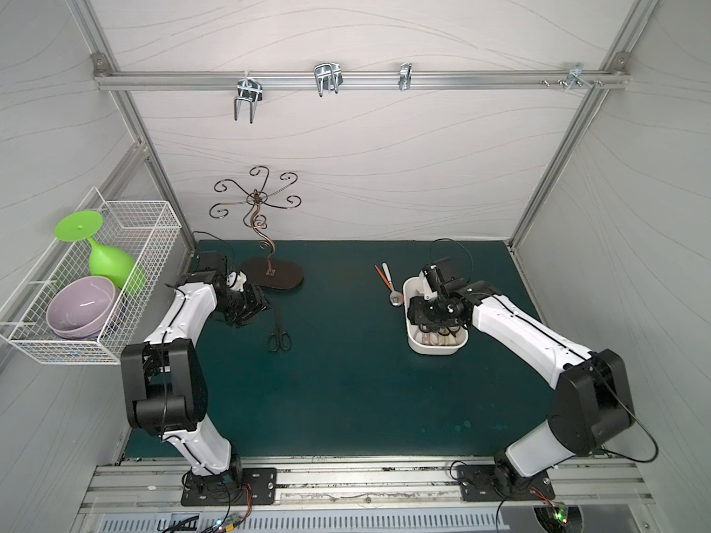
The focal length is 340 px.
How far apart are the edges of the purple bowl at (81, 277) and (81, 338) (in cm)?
12.1
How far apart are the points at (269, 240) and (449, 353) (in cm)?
61.3
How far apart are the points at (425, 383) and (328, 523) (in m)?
0.40
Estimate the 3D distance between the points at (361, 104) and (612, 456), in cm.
109.1
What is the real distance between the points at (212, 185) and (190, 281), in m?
0.37
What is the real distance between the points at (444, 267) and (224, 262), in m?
0.49
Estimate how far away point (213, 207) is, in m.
0.86
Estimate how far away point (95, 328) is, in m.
0.58
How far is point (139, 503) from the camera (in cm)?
74.5
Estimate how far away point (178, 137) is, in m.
0.96
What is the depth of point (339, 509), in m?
0.74
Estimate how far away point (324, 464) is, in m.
0.80
